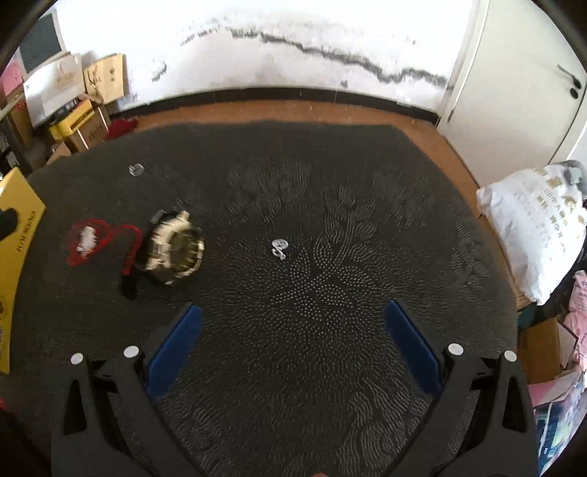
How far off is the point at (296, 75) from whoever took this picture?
From where the picture was taken, the point at (296, 75) is about 112.2 cm away.
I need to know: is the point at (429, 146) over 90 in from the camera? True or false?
False
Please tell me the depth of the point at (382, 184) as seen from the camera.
In this image, the depth of the point at (382, 184) is roughly 24.3 cm.
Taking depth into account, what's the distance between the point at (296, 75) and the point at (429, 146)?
The straight-line distance between the point at (296, 75) and the point at (429, 146) is 94.2 cm.
